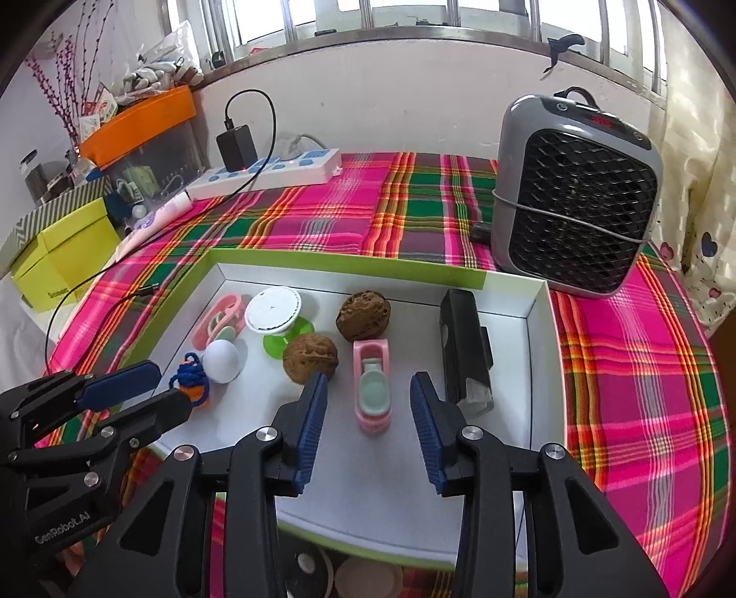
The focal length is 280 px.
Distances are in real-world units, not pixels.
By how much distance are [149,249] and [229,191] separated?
0.145 m

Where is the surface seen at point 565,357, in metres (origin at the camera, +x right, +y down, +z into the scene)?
(0.124, 0.031, 0.143)

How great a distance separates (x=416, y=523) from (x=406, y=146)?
20.02 inches

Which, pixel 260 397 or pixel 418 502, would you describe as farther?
pixel 260 397

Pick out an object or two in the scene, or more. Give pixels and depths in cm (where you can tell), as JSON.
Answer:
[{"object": "white-topped green stand", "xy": [276, 318], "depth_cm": 14.6}, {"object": "pink toy toilet", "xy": [373, 391], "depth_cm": 12.4}, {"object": "blue-and-orange cord knot", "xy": [193, 380]}, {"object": "grey heater", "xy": [575, 193], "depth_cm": 12.0}, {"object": "yellow box", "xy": [60, 258]}, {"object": "black box", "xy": [462, 345], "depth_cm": 12.8}]

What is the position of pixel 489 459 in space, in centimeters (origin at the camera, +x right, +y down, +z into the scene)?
(3.4, 4.1, 6.4)

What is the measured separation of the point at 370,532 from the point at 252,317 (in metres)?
0.126

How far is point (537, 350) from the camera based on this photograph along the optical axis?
0.136 metres

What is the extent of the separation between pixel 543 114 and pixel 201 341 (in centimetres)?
24.9

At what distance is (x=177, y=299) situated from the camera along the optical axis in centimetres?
17.3

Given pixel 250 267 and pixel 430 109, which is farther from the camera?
pixel 430 109

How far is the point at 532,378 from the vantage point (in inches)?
5.29

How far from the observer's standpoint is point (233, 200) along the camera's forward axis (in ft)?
1.128

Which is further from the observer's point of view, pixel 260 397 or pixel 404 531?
pixel 260 397

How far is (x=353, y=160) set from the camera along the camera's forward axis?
38.1cm

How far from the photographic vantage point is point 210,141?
1.570ft

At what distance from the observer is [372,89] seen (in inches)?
14.55

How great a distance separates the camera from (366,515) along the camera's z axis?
10.5 centimetres
